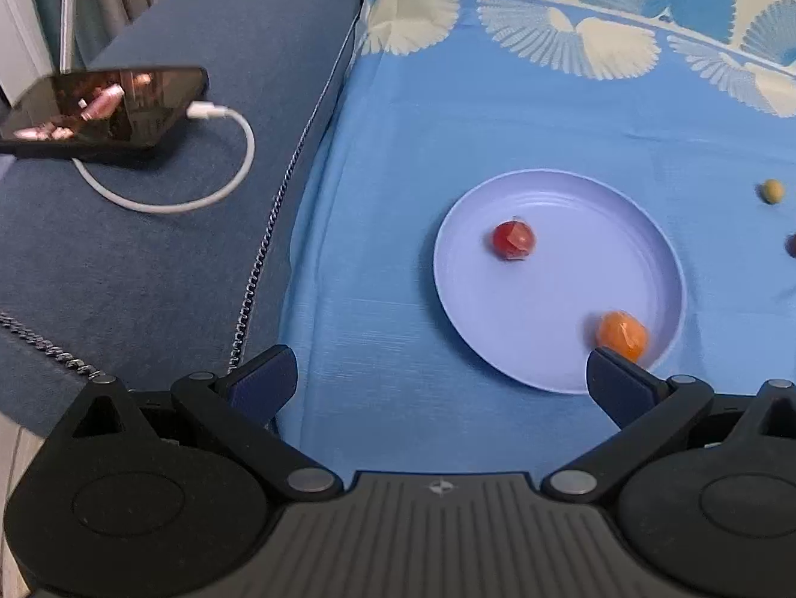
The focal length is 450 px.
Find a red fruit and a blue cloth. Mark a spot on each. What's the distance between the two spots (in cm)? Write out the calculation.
Red fruit: at (512, 240), depth: about 33.6 cm
Blue cloth: at (392, 392), depth: about 28.7 cm
Offset in the image plane: about 13.4 cm
Depth offset = 33.6 - 28.7 = 4.9 cm
Straight-line distance = sqrt(offset in the image plane^2 + depth offset^2) = sqrt(13.4^2 + 4.9^2) = 14.3 cm
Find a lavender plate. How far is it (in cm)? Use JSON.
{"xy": [529, 316], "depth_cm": 32.4}
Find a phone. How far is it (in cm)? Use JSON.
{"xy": [116, 112], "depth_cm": 19.8}
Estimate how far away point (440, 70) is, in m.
0.517
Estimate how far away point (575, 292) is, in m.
0.336
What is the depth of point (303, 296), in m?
0.315
